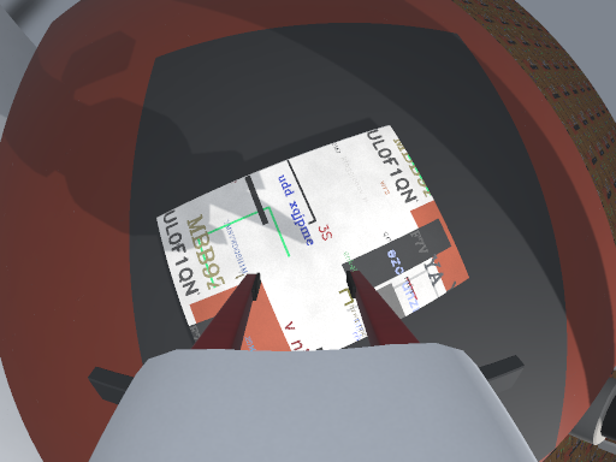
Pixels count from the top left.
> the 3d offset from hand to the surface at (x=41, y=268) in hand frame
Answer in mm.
The move is 251 millimetres to the left, 23 millimetres down and 31 millimetres forward.
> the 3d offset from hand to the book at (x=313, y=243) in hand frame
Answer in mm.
The move is 6 millimetres to the right, 6 millimetres up and 29 millimetres forward.
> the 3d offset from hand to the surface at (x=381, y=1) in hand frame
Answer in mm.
The move is 100 millimetres to the right, 260 millimetres up and 192 millimetres forward.
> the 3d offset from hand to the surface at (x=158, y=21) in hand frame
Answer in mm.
The move is 190 millimetres to the left, 253 millimetres up and 194 millimetres forward.
